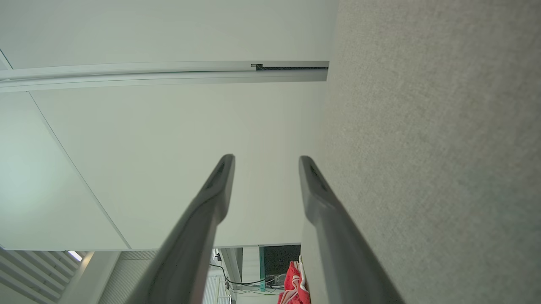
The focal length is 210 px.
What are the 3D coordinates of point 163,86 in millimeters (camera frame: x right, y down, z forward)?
(-349, -209, 681)

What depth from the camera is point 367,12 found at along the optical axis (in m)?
0.213

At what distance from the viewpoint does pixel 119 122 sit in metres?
0.757

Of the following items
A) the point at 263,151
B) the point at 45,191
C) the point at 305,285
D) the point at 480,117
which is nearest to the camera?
the point at 480,117

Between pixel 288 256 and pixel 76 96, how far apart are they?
2.221m

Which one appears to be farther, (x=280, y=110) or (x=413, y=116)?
(x=280, y=110)

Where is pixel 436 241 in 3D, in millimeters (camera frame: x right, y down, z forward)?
(112, 61, 135)

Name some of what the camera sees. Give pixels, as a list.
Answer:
- garment (296, 286)

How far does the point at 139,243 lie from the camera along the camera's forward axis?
3.991 ft

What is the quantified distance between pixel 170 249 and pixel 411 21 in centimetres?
20.4

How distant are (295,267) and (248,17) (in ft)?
2.471

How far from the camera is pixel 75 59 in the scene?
61.9cm

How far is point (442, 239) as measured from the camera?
131 millimetres

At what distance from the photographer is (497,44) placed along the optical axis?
9.5 cm

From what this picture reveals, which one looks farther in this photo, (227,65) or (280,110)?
(280,110)

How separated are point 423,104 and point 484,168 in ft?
0.184

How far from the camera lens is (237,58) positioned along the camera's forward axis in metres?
0.628

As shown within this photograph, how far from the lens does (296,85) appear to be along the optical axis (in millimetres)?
688
